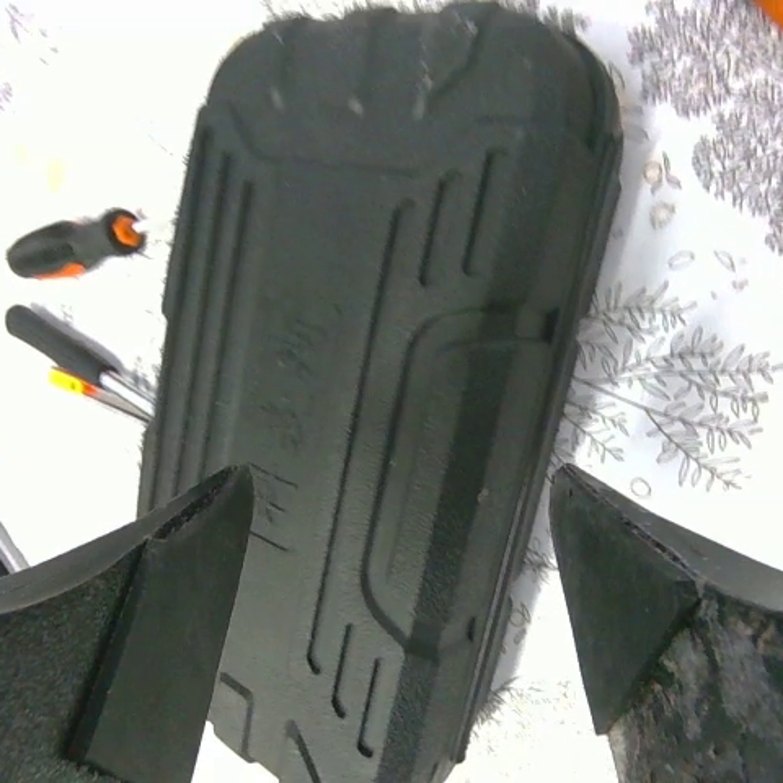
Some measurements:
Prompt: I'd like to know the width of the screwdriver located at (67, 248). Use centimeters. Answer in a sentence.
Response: The true width of the screwdriver located at (67, 248) is 2.8 cm.

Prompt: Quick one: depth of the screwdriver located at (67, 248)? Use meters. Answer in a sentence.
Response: Seen from the camera, the screwdriver located at (67, 248) lies at a depth of 0.334 m.

